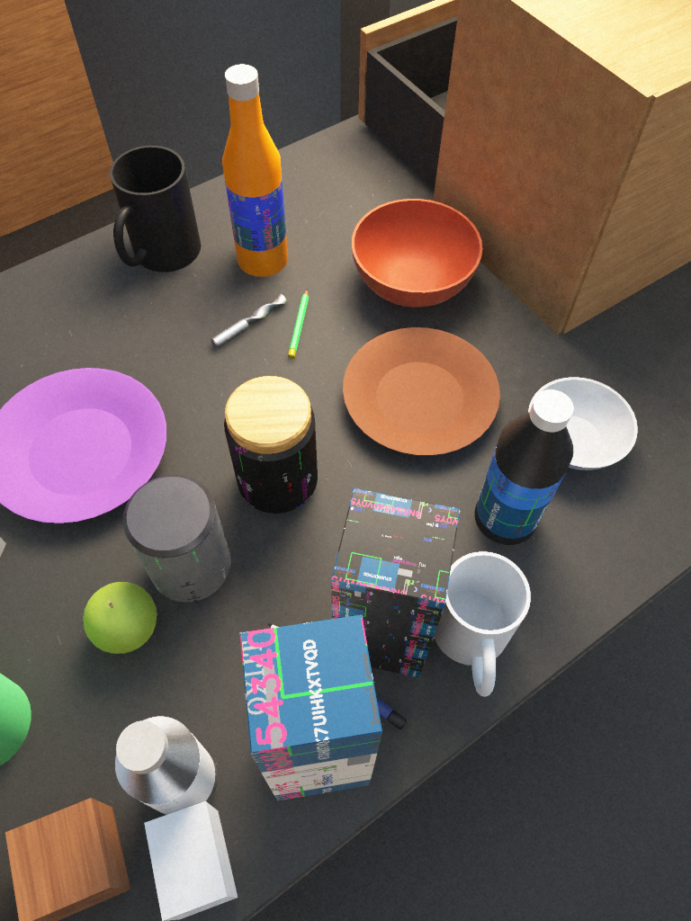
The estimated depth of the point at [370, 782] from the camera is 60.9 centimeters.
From the lens, the cube at [67, 862] is about 52.5 centimeters away.
The direct distance between the box at [311, 706] and the pencil at [298, 326] works out to 50.2 centimeters.
